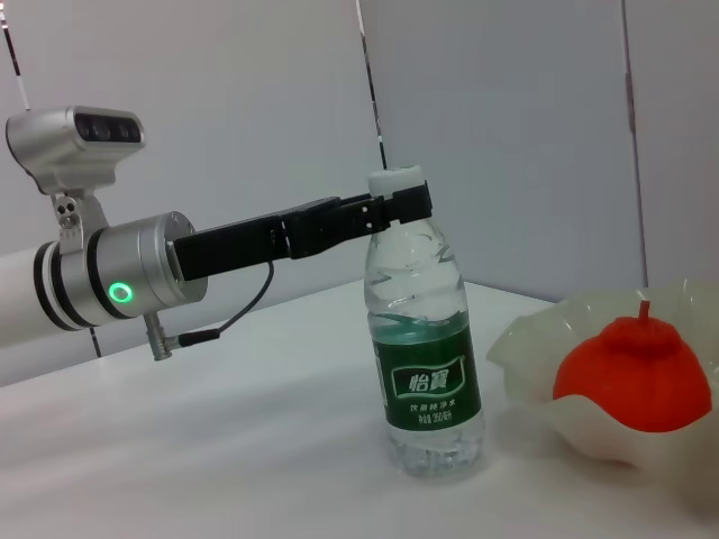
Say whether the surface at column 487, row 144 sits closer to the lens than the surface at column 91, row 509 does. Answer yes or no.
No.
The surface at column 90, row 249 is it farther from camera than the surface at column 349, row 39? Answer yes or no.
No.
does the camera sit more than 30cm from the surface at column 636, row 69
Answer yes or no.
Yes.
how far is the surface at column 91, row 509 from the surface at column 487, row 144 in real life
That's roughly 50.0cm.
If I'm looking through this camera, how far away is the surface at column 273, row 375?
It's roughly 61.2cm from the lens.
How far is the surface at column 438, row 92 from me, looking through this camera?
It's about 76.6cm away.
Q: distance between the surface at column 90, row 249 and the surface at column 438, row 92?
Just about 47.7cm.
